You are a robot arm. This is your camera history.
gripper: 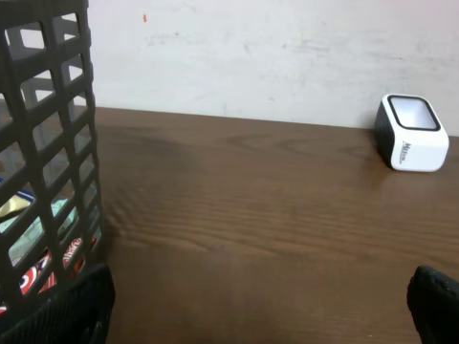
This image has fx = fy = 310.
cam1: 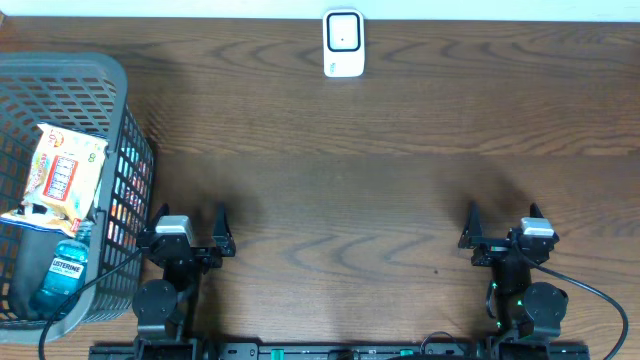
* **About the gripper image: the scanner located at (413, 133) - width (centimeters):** 11.5
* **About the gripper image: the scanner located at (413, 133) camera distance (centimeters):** 45.3
